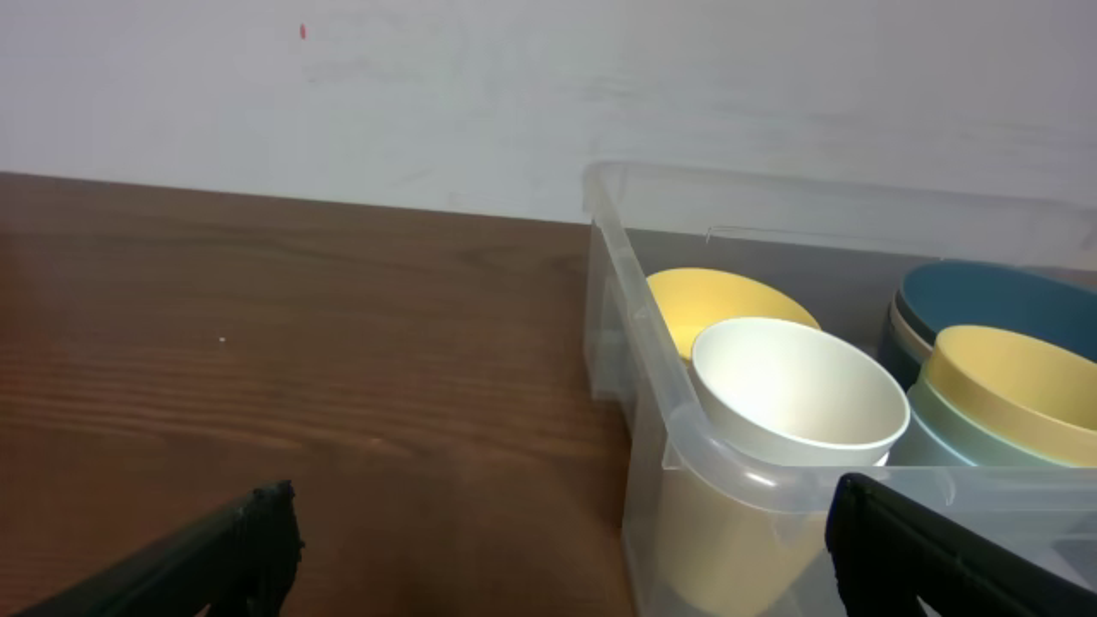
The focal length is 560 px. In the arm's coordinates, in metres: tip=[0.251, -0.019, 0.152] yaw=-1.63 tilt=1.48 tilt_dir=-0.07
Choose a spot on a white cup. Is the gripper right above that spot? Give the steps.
White cup: pixel (797, 393)
Spot straight below the gripper: below the picture
Error right in the picture: about 0.112 m
Error up in the picture: about 0.117 m
Picture right, in the arm's axes = (cos(yaw), sin(yaw)) = (cos(-1.63), sin(-1.63)) = (-0.059, -0.998)
Picture up, in the arm's axes = (-sin(yaw), cos(yaw)) = (0.998, -0.059)
Move = error right * picture right + error up * picture up = 0.112 * (-0.059, -0.998) + 0.117 * (0.998, -0.059) = (0.110, -0.119) m
Target = tip + move = (0.251, -0.019) + (0.110, -0.119) = (0.361, -0.138) m
Length of the move = sqrt(0.110^2 + (-0.119)^2) = 0.162 m
Lined up (within 0.02 m)? 0.162 >= 0.02, so no
